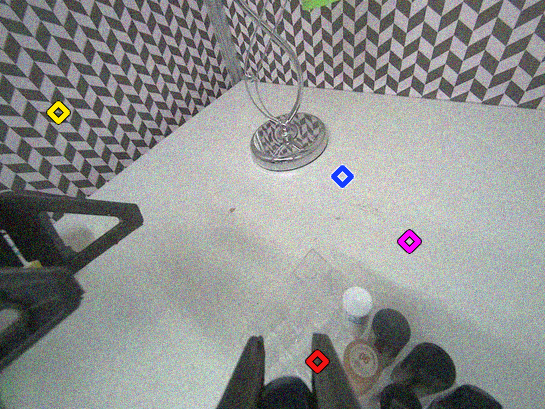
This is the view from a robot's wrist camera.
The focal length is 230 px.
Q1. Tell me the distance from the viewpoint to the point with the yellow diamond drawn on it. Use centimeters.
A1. approximately 44.4 centimetres

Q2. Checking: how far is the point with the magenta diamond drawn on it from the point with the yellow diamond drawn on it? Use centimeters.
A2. approximately 63.1 centimetres

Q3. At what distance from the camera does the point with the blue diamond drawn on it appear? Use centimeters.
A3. approximately 36.8 centimetres

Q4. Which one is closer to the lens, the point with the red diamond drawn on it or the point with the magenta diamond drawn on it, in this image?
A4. the point with the red diamond drawn on it

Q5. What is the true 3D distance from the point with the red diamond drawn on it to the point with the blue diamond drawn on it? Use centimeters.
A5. approximately 32.5 centimetres

